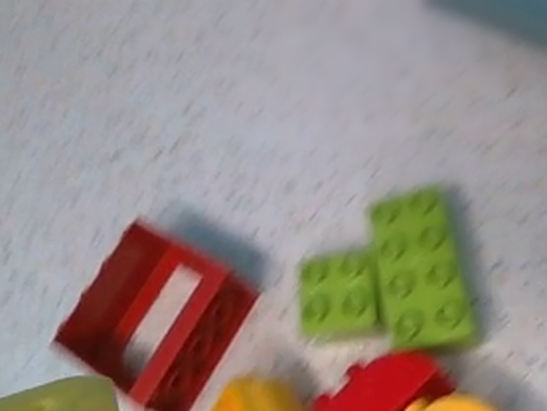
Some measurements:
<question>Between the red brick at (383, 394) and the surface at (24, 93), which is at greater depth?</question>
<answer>The surface at (24, 93)</answer>
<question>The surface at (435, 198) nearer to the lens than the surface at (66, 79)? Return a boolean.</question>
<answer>True</answer>
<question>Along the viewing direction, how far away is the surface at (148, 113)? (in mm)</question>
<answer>About 421 mm</answer>
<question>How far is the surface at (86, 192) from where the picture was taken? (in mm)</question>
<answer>About 414 mm</answer>
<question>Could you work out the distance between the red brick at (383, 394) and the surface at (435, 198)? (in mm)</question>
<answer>About 81 mm</answer>
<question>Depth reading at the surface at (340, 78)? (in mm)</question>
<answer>About 379 mm</answer>
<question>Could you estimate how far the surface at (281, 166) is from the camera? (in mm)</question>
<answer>About 372 mm</answer>
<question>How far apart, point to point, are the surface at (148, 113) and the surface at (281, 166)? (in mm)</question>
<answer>About 91 mm</answer>
